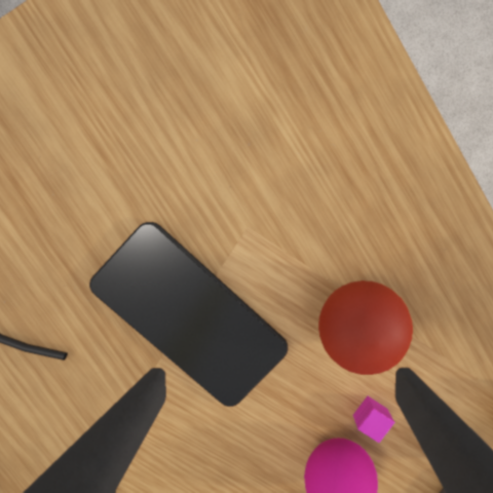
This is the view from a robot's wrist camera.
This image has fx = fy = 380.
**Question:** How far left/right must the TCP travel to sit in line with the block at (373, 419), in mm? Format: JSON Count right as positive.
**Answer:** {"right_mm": 72}

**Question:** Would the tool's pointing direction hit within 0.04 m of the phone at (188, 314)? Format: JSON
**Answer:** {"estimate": false}

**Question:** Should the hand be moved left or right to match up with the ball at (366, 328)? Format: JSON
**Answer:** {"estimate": "right"}

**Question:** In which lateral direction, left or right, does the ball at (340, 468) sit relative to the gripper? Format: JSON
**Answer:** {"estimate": "right"}

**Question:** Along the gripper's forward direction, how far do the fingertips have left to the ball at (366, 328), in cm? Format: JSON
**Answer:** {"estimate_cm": 9.0}

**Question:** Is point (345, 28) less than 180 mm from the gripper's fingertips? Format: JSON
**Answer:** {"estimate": false}

